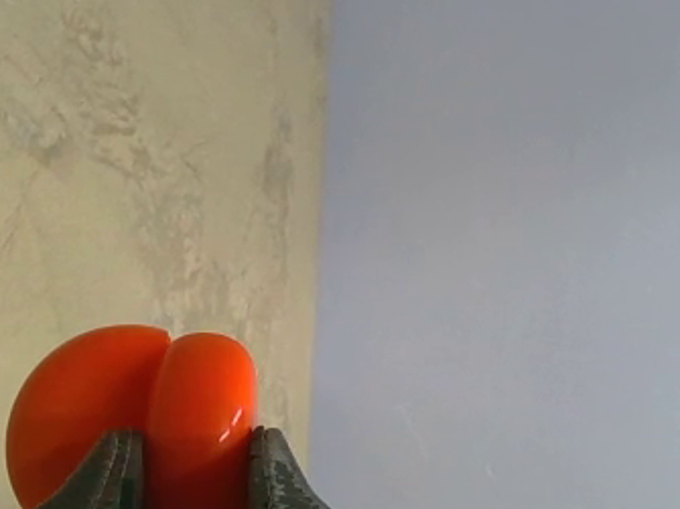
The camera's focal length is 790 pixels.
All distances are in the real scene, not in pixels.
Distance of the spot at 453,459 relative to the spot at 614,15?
In the real scene, the spot at 614,15 and the spot at 453,459 are separated by 0.432 m, point to point.
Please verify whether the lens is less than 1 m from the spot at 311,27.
Yes.
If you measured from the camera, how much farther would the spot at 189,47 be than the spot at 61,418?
Depth-wise, the spot at 189,47 exceeds the spot at 61,418 by 0.304 m.
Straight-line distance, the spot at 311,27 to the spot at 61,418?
The spot at 311,27 and the spot at 61,418 are 0.620 m apart.
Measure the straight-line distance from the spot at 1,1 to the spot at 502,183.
The spot at 1,1 and the spot at 502,183 sit about 0.560 m from each other.
